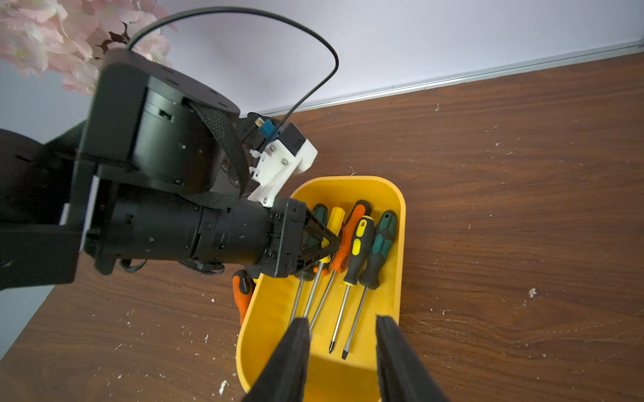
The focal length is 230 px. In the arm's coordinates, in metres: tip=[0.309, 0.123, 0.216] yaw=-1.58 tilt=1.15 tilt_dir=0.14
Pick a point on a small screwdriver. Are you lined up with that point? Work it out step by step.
Small screwdriver: pixel (385, 228)
Spot straight below the gripper: (333, 330)
Offset right in the picture ~ 0.019 m
Offset up in the picture ~ 0.140 m
Picture right, in the arm's axes = (cos(yaw), sin(yaw)) = (cos(-1.58), sin(-1.58)) = (-0.009, -1.000)
Picture up, in the arm's axes = (-sin(yaw), cos(yaw)) = (1.000, -0.009)
Move = offset right * picture right + offset up * picture up = 0.019 * (-0.009, -1.000) + 0.140 * (1.000, -0.009) = (0.140, -0.020) m
Target = tip + move = (0.309, 0.123) + (0.140, -0.020) = (0.449, 0.103) m
Distance to move = sqrt(0.140**2 + (-0.020)**2) = 0.141 m
Lined up (within 0.02 m)? 0.141 >= 0.02, so no
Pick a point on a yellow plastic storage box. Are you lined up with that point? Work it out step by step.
Yellow plastic storage box: pixel (340, 380)
Spot straight below the gripper: (333, 330)
Offset right in the picture ~ -0.055 m (as if seen from straight overhead; perspective puts the point's pixel right of the landing spot)
Offset up in the picture ~ -0.011 m
Picture right, in the arm's axes = (cos(yaw), sin(yaw)) = (cos(-1.58), sin(-1.58)) = (-0.009, -1.000)
Picture up, in the arm's axes = (-sin(yaw), cos(yaw)) = (1.000, -0.009)
Move = offset right * picture right + offset up * picture up = -0.055 * (-0.009, -1.000) + (-0.011) * (1.000, -0.009) = (-0.011, 0.055) m
Target = tip + move = (0.309, 0.123) + (-0.011, 0.055) = (0.298, 0.178) m
Distance to move = sqrt((-0.011)**2 + 0.055**2) = 0.056 m
Lined up (within 0.02 m)? 0.056 >= 0.02, so no
